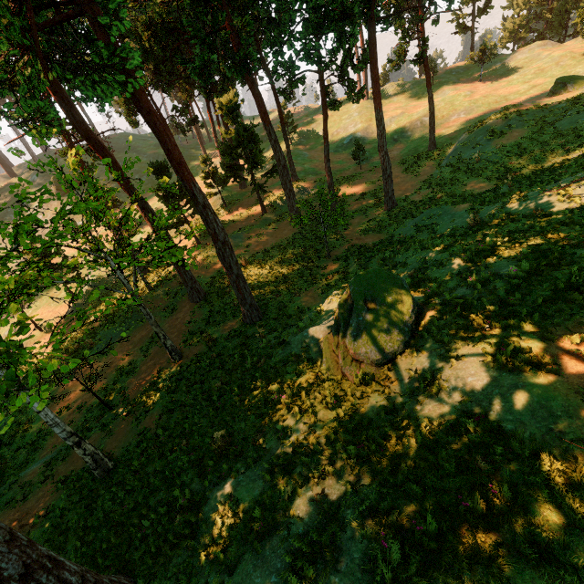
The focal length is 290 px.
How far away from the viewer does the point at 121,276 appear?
14.5m

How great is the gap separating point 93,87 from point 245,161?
1878 cm

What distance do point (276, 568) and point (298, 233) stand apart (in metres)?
24.3

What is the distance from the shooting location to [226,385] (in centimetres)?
1299

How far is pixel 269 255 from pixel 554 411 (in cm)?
2167

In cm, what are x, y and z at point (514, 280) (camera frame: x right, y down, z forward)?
(640, -33, 841)

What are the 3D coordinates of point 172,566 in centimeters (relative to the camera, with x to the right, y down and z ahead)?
(-317, 725, 772)

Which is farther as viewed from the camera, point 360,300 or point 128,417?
point 128,417

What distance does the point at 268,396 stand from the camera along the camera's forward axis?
1092 centimetres

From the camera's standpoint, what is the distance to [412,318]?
9234mm

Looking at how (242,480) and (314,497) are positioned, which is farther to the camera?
(242,480)

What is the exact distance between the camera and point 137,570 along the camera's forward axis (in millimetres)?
8078

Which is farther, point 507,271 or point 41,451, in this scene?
point 41,451

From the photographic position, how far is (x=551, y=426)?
17.6 ft

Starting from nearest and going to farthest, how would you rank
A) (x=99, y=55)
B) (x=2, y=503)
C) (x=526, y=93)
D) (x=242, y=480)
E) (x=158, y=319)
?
(x=242, y=480) < (x=99, y=55) < (x=2, y=503) < (x=158, y=319) < (x=526, y=93)

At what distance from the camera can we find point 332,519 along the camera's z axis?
5.80m

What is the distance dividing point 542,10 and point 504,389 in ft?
303

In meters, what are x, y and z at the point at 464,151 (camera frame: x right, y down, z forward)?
(16.13, -13.14, 27.39)

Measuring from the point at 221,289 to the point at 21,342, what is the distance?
50.7ft

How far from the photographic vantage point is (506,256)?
1096cm

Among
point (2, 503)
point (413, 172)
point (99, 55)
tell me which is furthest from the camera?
point (413, 172)

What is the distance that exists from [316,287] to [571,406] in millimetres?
14817

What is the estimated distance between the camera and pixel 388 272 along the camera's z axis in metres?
10.2
